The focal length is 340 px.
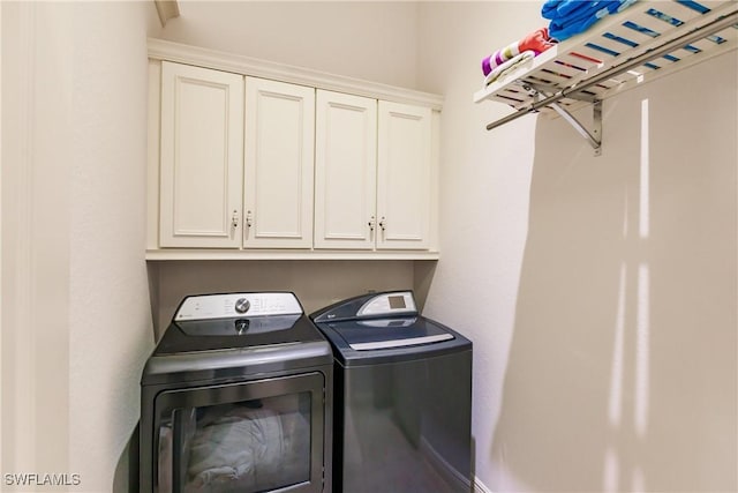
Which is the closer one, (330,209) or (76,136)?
(76,136)

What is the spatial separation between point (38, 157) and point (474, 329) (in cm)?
155

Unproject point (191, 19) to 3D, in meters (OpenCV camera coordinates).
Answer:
(-0.90, -1.16, 1.71)

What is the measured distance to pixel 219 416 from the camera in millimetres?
1098

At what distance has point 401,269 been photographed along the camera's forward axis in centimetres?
214

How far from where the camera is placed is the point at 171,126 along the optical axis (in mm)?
1382

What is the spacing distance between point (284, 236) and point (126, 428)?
89 cm

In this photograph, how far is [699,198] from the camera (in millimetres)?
807

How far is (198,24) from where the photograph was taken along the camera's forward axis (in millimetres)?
1720

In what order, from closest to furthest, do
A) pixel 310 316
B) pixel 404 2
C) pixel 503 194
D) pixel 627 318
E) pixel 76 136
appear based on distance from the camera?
pixel 76 136 → pixel 627 318 → pixel 503 194 → pixel 310 316 → pixel 404 2

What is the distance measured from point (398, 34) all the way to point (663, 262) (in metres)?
1.99

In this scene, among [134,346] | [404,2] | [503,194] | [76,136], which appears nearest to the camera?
[76,136]

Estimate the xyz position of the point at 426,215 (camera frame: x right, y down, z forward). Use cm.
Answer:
(31, -17, 184)

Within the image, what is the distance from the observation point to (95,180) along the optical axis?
83 cm

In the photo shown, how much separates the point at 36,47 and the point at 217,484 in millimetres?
1230

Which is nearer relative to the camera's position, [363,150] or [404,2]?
[363,150]

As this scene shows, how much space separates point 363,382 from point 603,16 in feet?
4.05

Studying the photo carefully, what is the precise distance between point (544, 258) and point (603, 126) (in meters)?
0.46

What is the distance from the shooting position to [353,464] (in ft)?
4.08

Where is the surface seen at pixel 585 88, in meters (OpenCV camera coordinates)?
(0.57, -0.41, 0.88)

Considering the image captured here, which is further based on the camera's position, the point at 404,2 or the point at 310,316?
the point at 404,2

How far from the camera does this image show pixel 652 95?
0.90 m

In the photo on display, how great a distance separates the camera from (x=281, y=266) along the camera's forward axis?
6.15 feet
